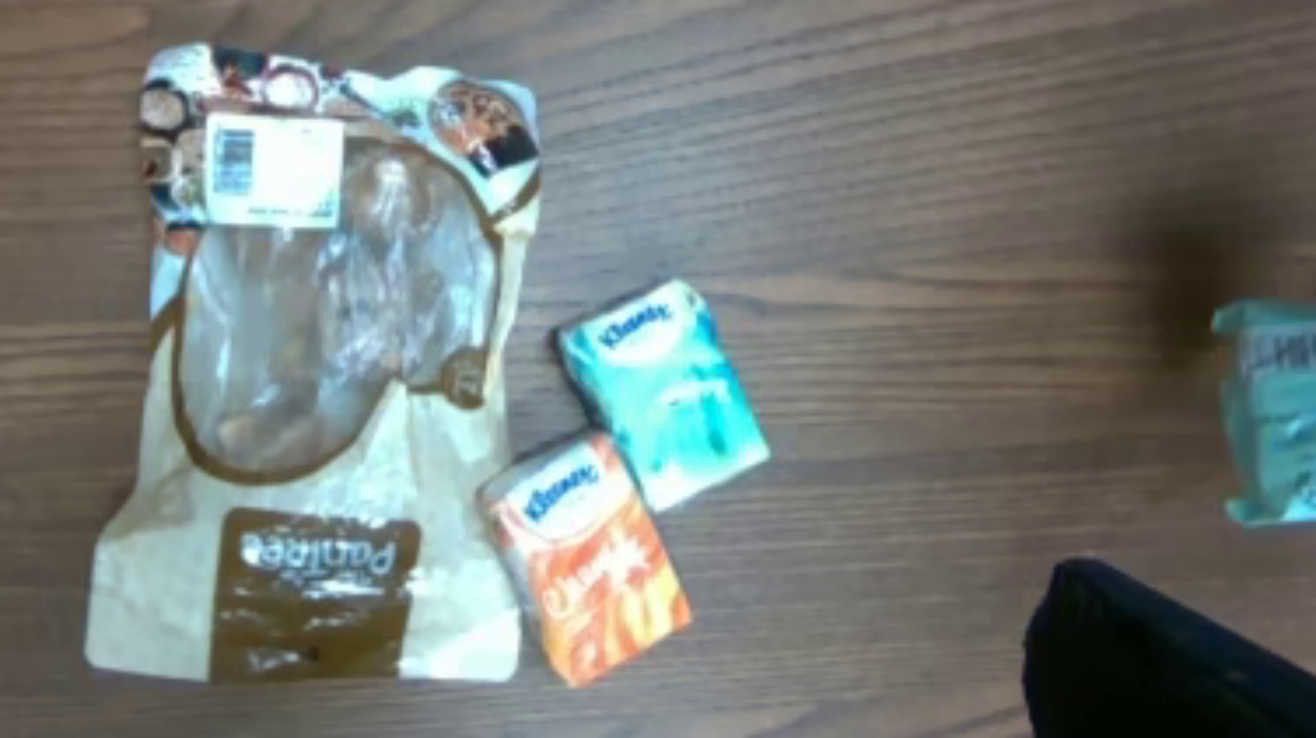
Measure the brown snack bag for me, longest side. 8.6 in
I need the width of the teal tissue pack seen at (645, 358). 2.1 in
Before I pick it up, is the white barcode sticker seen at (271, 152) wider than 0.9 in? Yes
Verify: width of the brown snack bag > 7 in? No
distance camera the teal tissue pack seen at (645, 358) 16.2 in
